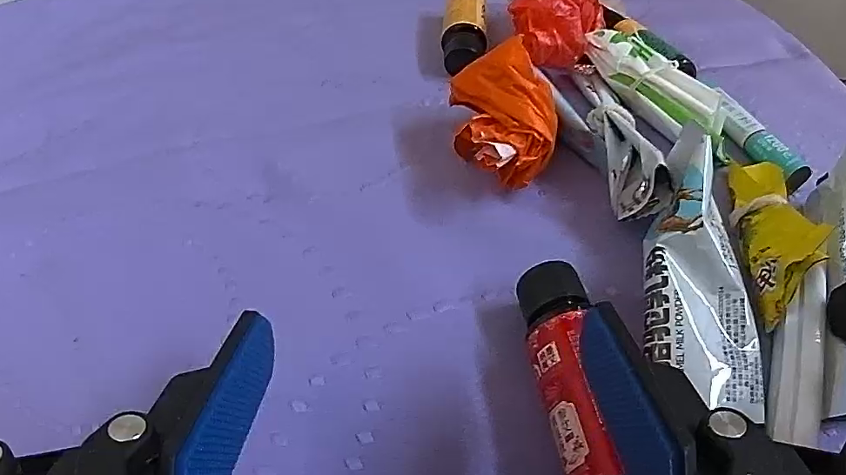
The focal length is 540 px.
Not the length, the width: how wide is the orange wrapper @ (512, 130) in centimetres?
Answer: 4.2 cm
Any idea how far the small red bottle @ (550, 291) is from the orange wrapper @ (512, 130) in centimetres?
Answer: 6.4 cm
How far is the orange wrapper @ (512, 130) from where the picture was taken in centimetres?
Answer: 18.6 cm
